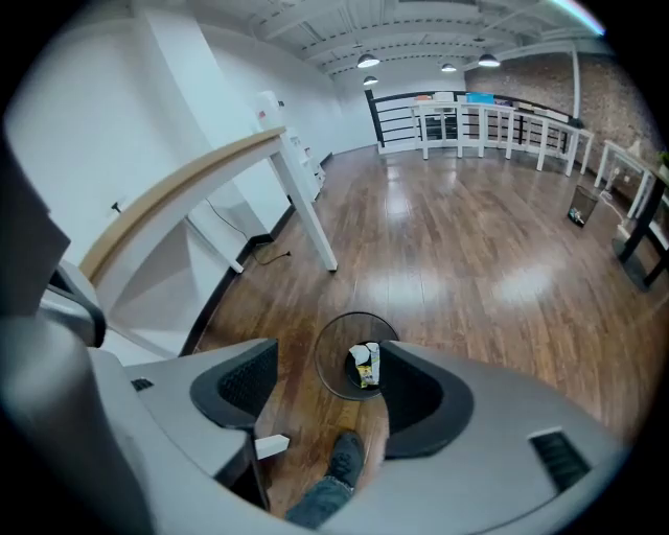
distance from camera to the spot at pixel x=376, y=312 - 0.7 metres
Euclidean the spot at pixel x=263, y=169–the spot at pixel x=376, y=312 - 1.5 metres
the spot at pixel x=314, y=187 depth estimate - 1.8 metres
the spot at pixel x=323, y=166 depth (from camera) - 2.9 metres
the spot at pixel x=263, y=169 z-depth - 1.3 metres
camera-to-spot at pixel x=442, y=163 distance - 1.5 metres
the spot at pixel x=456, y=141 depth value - 1.8 metres
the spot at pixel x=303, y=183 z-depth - 1.6 metres
